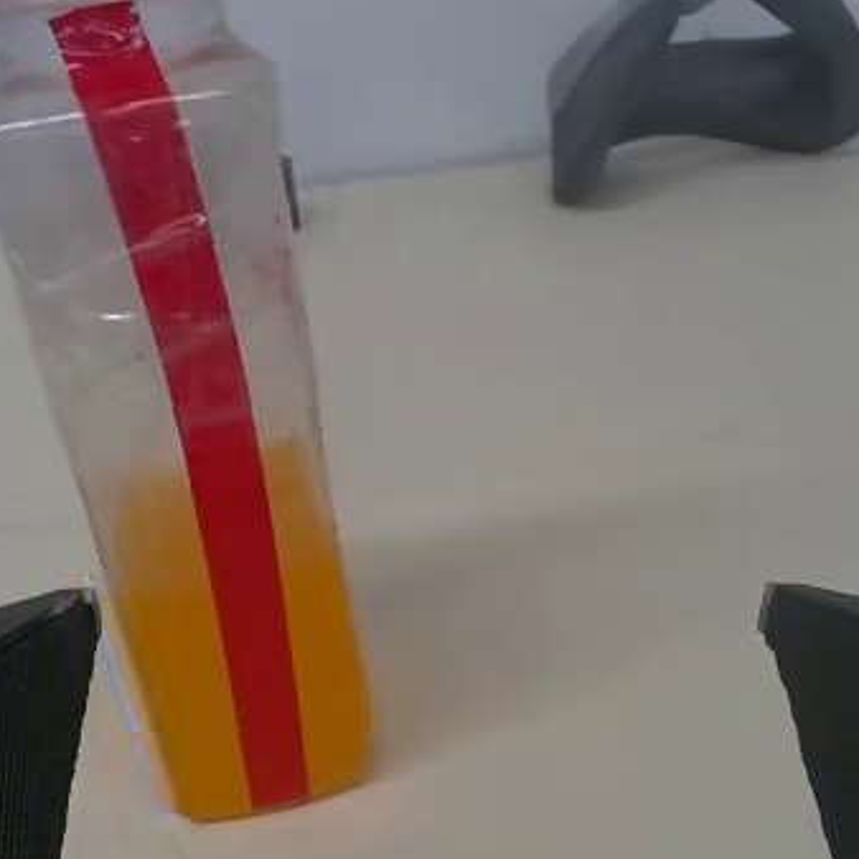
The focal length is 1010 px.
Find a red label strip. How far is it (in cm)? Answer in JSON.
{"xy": [118, 82], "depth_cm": 13.9}
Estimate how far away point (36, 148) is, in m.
0.141
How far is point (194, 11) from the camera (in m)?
0.144
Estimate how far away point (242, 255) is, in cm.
15.4
